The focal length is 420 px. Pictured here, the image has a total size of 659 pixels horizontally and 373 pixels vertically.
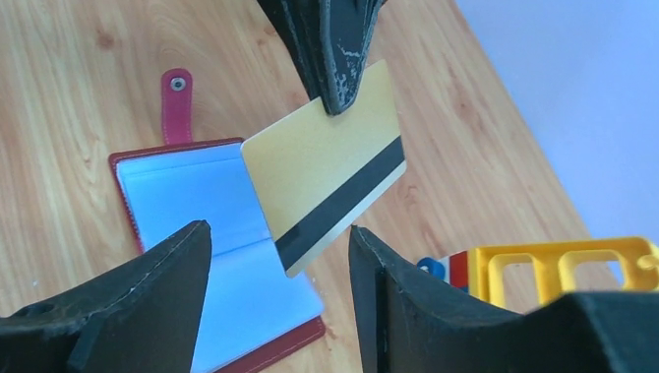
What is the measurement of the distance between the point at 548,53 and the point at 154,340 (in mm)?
687

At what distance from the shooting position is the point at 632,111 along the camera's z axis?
57.7 cm

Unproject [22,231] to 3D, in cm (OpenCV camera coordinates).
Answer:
(-16.5, 2.4, 21.2)

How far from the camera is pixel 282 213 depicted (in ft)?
0.462

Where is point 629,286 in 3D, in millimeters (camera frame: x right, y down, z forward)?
(168, 56, 250)

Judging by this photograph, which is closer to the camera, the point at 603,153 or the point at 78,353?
the point at 78,353

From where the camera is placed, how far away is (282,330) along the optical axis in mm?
262

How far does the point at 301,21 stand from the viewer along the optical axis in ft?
0.452

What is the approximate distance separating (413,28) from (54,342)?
1.979 feet

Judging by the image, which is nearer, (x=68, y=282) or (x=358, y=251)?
(x=358, y=251)

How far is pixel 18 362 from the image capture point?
47mm

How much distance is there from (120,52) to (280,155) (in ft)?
0.740

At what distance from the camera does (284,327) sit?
0.864ft

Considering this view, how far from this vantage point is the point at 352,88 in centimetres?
15.4

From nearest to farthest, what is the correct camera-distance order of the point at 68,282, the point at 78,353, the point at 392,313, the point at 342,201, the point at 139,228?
1. the point at 78,353
2. the point at 392,313
3. the point at 342,201
4. the point at 68,282
5. the point at 139,228

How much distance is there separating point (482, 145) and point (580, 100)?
0.581 ft

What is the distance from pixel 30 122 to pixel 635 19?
0.672m

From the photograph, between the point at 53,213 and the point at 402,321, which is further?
the point at 53,213

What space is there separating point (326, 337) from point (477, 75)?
48.7 centimetres

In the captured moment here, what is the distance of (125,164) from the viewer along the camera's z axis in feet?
0.833

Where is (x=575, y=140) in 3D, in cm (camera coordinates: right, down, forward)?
(34.9, -6.6, 62.8)

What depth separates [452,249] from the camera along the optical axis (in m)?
0.429

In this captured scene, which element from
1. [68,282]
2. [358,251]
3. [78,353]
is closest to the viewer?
[78,353]
